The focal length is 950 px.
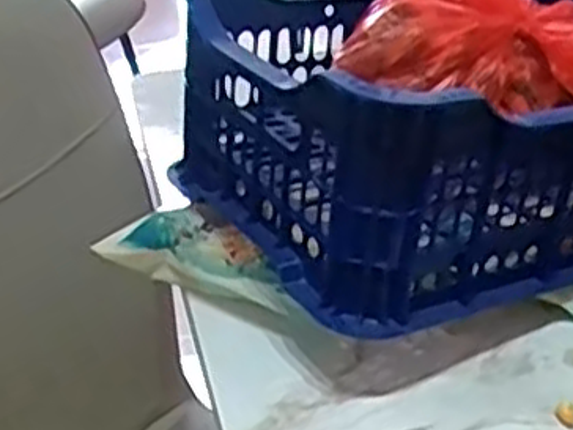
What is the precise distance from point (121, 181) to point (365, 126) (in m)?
0.398

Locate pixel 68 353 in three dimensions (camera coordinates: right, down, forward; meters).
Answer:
(-0.196, 0.124, 0.856)

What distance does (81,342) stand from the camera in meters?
0.862

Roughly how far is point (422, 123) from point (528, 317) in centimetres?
19.1

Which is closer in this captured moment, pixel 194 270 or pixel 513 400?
pixel 513 400

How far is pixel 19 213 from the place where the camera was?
0.766 m

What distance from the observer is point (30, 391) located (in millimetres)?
835

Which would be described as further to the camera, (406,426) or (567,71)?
(567,71)

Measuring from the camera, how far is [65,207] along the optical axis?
2.623 feet

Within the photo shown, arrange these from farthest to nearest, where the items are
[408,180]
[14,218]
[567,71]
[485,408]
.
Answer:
[14,218], [567,71], [485,408], [408,180]

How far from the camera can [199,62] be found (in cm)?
61.4

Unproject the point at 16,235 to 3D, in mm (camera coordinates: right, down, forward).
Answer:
(-219, 17, 776)

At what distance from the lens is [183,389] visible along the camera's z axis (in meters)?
0.941

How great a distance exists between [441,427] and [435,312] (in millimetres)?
64

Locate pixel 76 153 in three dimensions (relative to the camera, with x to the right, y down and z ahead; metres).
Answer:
(-0.174, -0.051, 0.790)

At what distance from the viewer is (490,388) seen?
0.546m

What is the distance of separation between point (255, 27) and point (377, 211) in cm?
22.8

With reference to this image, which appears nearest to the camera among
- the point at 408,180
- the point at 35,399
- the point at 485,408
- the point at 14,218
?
the point at 408,180

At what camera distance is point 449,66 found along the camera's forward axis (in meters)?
0.646

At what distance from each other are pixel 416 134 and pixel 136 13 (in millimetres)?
1784

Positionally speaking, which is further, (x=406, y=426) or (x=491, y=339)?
(x=491, y=339)

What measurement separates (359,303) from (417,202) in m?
0.065

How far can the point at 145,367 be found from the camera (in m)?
0.912
